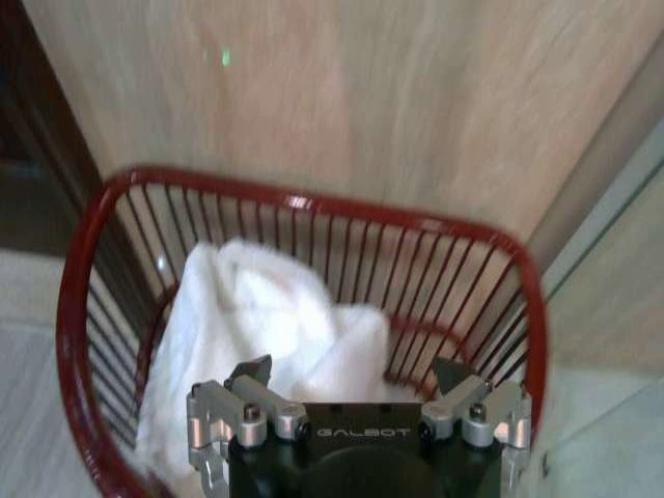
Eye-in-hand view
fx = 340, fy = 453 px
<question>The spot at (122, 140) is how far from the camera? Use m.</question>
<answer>0.343 metres.</answer>
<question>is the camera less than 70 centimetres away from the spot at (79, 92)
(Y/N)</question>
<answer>Y.</answer>
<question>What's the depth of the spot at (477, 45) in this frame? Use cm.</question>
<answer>25.1 centimetres.</answer>
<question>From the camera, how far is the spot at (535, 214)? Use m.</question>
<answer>0.335 metres.</answer>
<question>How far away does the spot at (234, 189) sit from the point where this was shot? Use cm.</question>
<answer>32.8 centimetres.</answer>
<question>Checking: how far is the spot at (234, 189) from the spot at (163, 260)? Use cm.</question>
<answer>14.3 centimetres.</answer>
